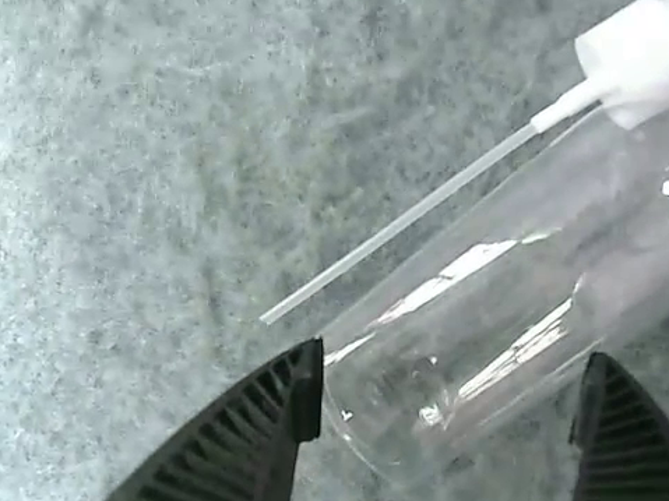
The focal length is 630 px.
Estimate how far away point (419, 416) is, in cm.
15.5
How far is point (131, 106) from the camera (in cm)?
23.5
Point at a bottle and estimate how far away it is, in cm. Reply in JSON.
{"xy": [620, 219], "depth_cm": 14.4}
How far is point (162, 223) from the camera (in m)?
0.216
